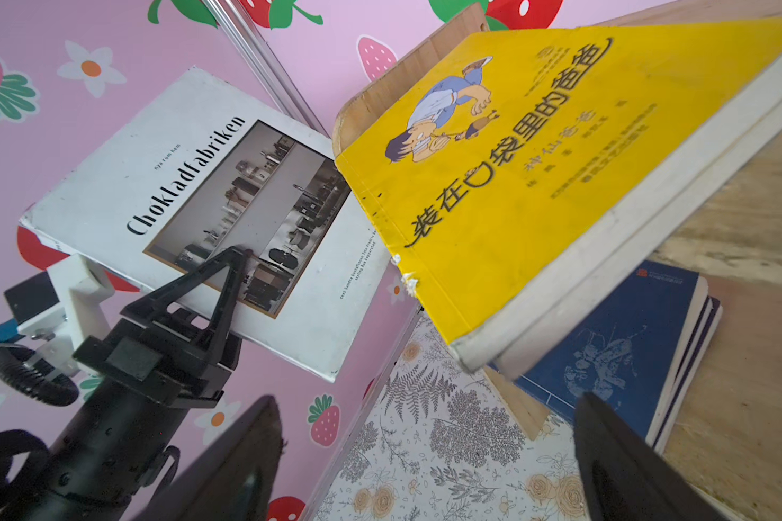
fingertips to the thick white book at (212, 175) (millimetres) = 293
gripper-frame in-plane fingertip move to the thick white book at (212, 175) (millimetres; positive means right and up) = [-182, -23]
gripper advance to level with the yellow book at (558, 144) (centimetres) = 6.6
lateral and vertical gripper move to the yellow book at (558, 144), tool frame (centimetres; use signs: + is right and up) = [5.0, 5.0]
